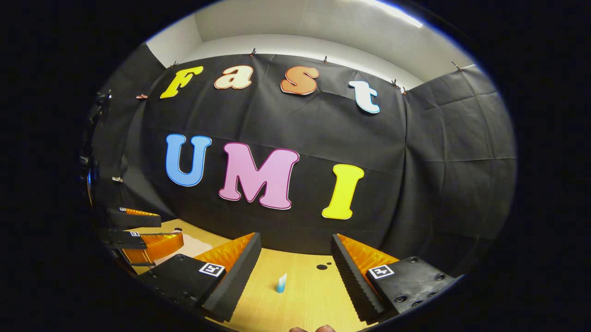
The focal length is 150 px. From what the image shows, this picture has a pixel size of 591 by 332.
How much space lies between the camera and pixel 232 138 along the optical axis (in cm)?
70.8

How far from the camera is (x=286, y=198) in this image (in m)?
0.678

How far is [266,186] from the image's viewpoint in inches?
26.77

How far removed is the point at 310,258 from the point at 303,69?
139.2 cm

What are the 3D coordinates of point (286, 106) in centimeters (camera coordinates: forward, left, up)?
(76.4, 6.3, 40.6)

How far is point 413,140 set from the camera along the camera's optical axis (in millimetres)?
733

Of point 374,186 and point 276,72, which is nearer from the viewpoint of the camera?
point 374,186

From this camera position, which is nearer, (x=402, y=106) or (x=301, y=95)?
(x=301, y=95)

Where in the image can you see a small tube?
(280, 283)

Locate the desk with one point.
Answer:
(305, 299)

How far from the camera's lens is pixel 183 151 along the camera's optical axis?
672 millimetres

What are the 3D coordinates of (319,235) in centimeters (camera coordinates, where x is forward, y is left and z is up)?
(68.3, -11.5, -38.1)

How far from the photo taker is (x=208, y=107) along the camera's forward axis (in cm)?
72.3

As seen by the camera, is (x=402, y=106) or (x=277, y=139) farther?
(x=402, y=106)

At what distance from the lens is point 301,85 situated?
2.678 ft

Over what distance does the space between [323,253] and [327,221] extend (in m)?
0.236

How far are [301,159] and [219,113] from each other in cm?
57.6

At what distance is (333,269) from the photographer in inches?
21.92

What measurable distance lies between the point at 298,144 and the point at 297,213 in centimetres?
38.2
